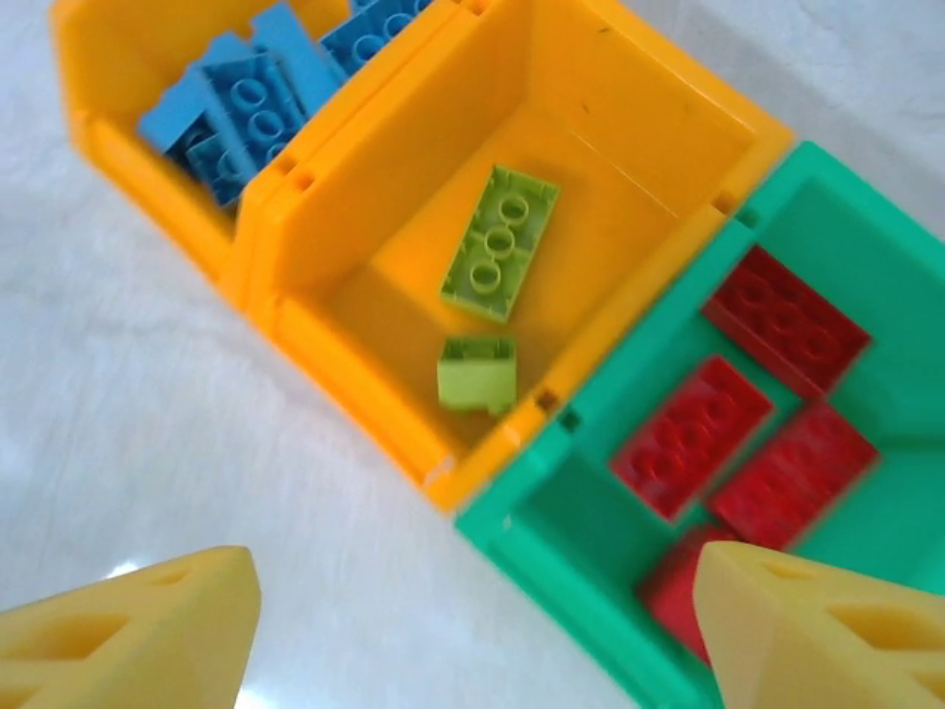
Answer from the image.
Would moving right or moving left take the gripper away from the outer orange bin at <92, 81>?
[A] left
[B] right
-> B
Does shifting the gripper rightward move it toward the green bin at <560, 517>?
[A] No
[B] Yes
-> B
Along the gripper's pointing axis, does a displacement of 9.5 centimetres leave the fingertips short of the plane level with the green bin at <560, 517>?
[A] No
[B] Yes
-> B
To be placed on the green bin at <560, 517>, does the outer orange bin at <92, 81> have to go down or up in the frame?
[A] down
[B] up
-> A
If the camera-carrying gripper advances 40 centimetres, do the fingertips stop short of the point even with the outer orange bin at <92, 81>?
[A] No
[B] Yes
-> A
